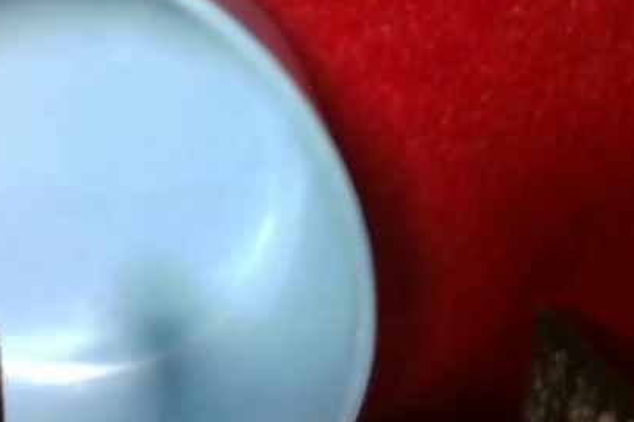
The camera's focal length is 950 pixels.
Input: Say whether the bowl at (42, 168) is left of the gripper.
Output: Yes
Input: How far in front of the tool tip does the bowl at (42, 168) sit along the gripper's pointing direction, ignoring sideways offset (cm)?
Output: 5.9 cm
